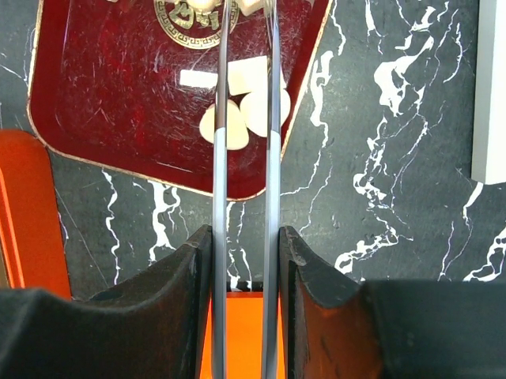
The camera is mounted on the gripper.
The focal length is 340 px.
Left or right of the claw is the dark red tray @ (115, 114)?
Answer: left
